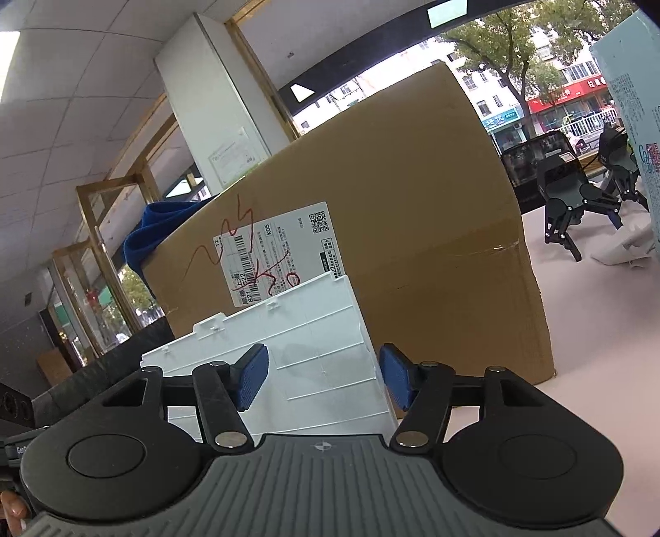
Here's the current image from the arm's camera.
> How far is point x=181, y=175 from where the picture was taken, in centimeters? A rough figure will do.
approximately 367 cm
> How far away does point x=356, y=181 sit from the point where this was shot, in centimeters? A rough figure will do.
approximately 22 cm
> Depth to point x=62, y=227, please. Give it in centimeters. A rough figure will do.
approximately 296 cm
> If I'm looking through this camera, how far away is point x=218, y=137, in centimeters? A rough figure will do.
approximately 163 cm
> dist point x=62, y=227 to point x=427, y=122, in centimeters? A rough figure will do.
approximately 447 cm
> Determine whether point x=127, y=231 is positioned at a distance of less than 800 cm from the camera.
yes
